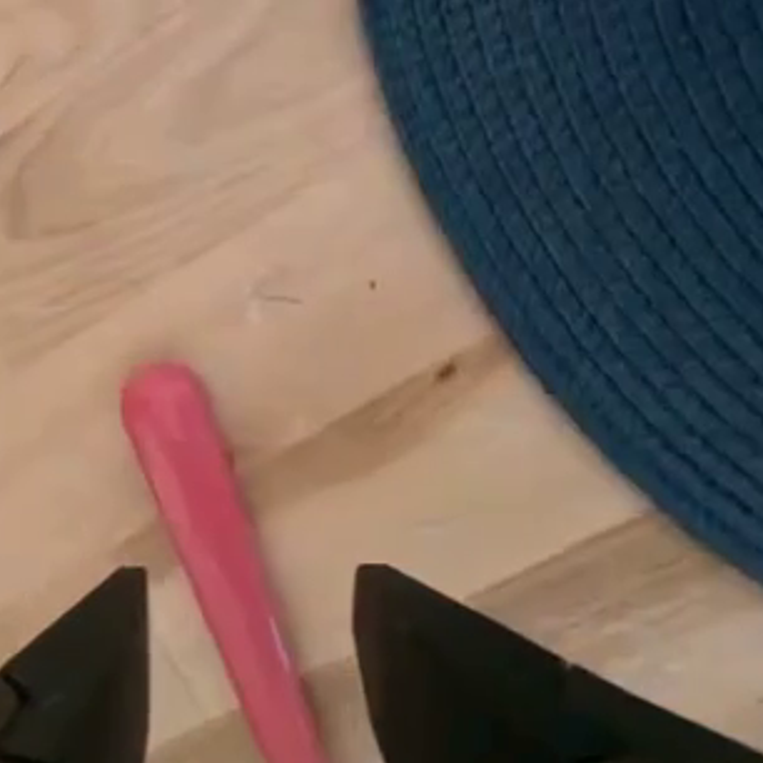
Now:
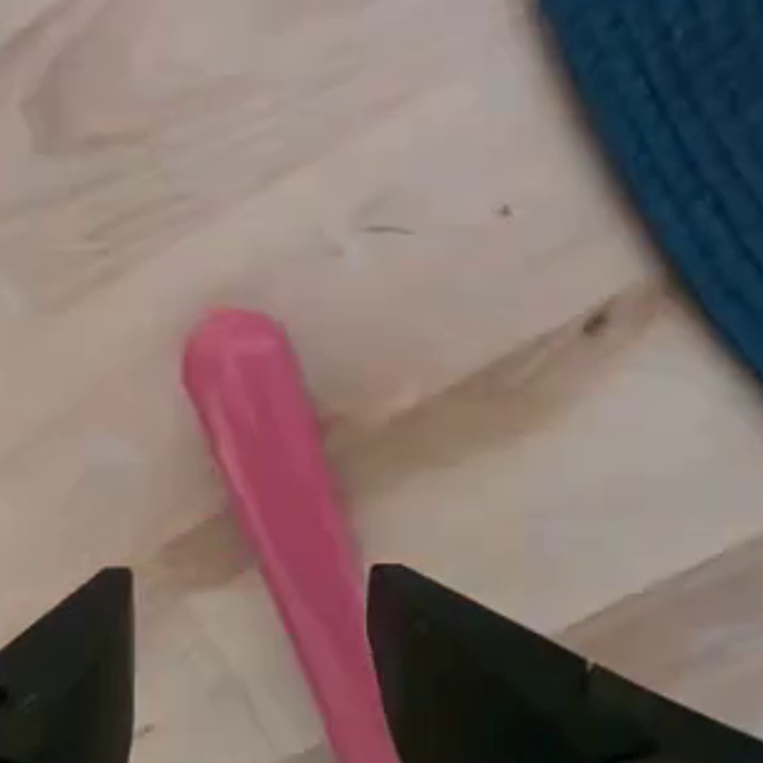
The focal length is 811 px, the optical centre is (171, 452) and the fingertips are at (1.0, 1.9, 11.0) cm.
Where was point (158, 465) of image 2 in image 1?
[105, 483]
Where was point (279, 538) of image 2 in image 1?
[204, 544]
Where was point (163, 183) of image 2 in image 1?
[106, 261]
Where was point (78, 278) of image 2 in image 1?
[40, 335]
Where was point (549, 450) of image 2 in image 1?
[414, 473]
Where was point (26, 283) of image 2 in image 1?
[0, 339]
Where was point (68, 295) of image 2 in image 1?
[33, 349]
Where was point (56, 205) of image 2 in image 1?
[21, 278]
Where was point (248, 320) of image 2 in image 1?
[172, 371]
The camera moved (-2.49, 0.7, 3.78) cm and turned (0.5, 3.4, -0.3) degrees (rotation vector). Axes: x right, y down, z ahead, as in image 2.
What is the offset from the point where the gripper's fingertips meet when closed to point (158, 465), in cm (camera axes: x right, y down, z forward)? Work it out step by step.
In image 1: (105, 483)
Lens distortion: small
With the camera's turn undone = (105, 483) rotated by (-0.5, -3.4, 0.3) degrees = (56, 490)
Shift in x = 56 - 158 = -102 px
Pixels from centre = 56 - 171 = -115 px
Depth = (focal length · move right - pixels from centre · move ahead) / shift = (811 · (-2.49) - (-115) · 3.78) / (-102) = (-2019.39 - (-434.7)) / (-102) = -1584.69 / (-102) = 15.5 cm
Right of the camera = (x - centre x) · depth / focal length = (158 - 171) · 15.5 / 811 = -0.2 cm
Down from the camera = (y - centre y) · depth / focal length = (465 - 452) · 15.5 / 811 = 0.2 cm
From the fingertips = (right, down, depth) - fingertips = (-0.2, 0.2, 15.5) - (1.0, 1.9, 11.0) = (-1.2, -1.7, 4.5) cm
Would the fingertips close on that exact spot? no
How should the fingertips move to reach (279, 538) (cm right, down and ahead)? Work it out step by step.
In image 1: (204, 544)
Lens distortion: small
With the camera's turn undone = (204, 544) rotated by (-0.5, -3.4, 0.3) degrees = (155, 551)
Shift in x = 155 - 279 = -124 px
Pixels from centre = 155 - 171 = -16 px
Depth = (focal length · move right - pixels from centre · move ahead) / shift = (811 · (-2.49) - (-16) · 3.78) / (-124) = (-2019.39 - (-60.48)) / (-124) = -1958.91 / (-124) = 15.8 cm
Right of the camera = (x - centre x) · depth / focal length = (279 - 171) · 15.8 / 811 = 2.1 cm
Down from the camera = (y - centre y) · depth / focal length = (538 - 452) · 15.8 / 811 = 1.7 cm
From the fingertips = (right, down, depth) - fingertips = (2.1, 1.7, 15.8) - (1.0, 1.9, 11.0) = (1.1, -0.2, 4.8) cm
Would the fingertips close on that exact spot? no
